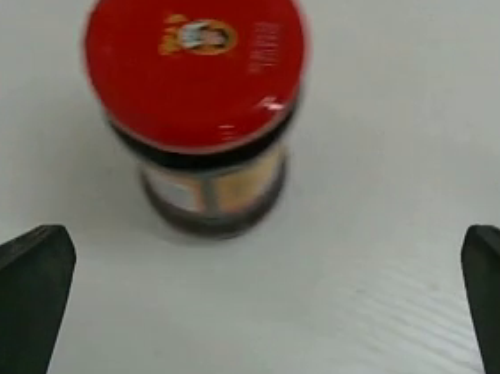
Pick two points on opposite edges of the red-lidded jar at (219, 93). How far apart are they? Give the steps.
True size ~ 6.1 cm
Edges: (86, 70), (296, 107)
Size in the image = sqrt((296 - 86)**2 + (107 - 70)**2) = 213 px
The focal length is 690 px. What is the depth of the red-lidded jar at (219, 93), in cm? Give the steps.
Depth = focal length * true size / size in the image = 690 * 6.1 / 213 = 19.8 cm
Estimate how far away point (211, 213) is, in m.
0.276
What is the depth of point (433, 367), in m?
0.307
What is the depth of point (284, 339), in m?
0.307
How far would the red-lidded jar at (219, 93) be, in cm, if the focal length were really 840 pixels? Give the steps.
Depth = focal length * true size / size in the image = 840 * 6.1 / 213 = 24.1 cm
